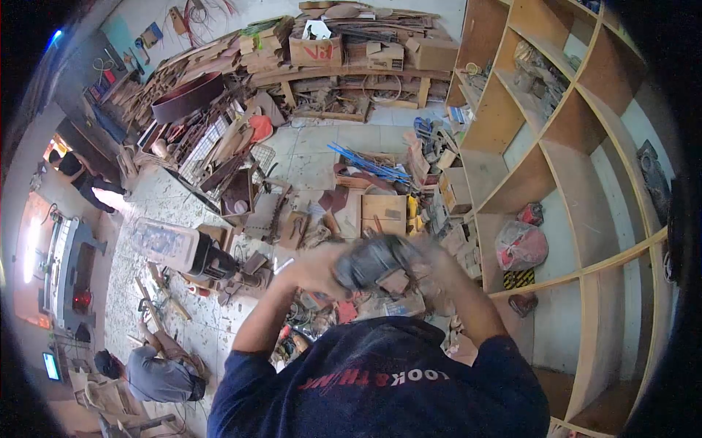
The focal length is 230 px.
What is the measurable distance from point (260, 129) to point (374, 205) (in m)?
0.879

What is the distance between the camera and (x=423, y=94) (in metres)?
1.803

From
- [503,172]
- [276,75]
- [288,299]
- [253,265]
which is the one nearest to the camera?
[288,299]

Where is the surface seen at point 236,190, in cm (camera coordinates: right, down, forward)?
(-61.3, -22.0, 118.3)

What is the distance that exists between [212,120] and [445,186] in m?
1.213

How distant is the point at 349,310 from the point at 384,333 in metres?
1.003

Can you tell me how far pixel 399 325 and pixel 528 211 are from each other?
78.6 cm

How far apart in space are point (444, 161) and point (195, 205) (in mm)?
2128

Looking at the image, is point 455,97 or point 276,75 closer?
point 455,97

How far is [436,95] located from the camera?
1.982 meters

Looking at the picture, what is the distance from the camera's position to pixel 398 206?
1.467 metres

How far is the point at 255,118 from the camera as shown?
3.434 feet

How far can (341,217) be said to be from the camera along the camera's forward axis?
64.73 inches

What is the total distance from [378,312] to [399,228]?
568 millimetres

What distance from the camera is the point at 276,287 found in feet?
1.160

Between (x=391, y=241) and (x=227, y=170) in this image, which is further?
(x=227, y=170)

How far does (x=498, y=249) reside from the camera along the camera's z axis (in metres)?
0.780

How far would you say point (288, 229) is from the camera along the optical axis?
1.562 metres

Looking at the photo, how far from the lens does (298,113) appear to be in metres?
2.040

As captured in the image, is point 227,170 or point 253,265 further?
point 253,265

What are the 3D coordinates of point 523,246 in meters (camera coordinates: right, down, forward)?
(0.758, 0.073, 0.715)

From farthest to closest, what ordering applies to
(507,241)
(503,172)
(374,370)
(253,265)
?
(253,265) → (503,172) → (507,241) → (374,370)

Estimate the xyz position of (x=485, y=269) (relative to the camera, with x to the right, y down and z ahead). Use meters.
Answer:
(0.619, 0.177, 0.825)
